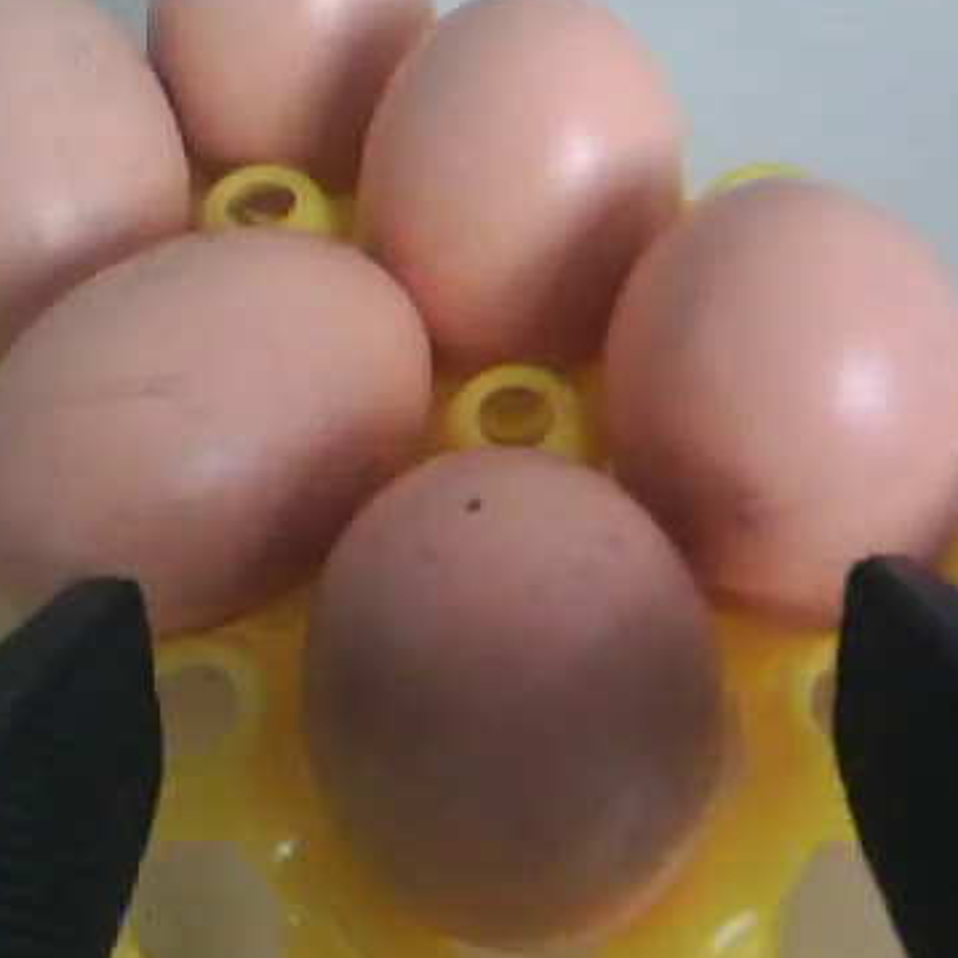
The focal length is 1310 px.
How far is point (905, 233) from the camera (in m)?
0.148
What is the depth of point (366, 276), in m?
0.154
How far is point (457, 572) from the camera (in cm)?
11.7
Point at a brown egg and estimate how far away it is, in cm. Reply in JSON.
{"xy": [508, 684], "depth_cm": 11.3}
